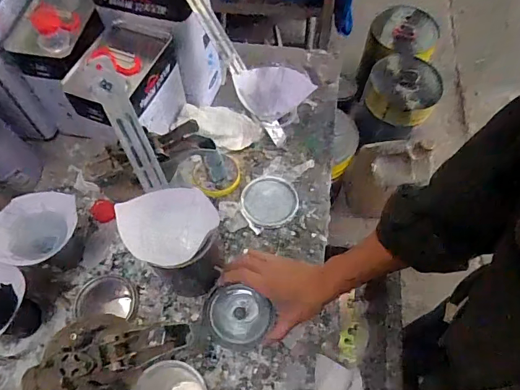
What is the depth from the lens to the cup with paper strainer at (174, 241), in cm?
58.4
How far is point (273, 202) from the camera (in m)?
0.682
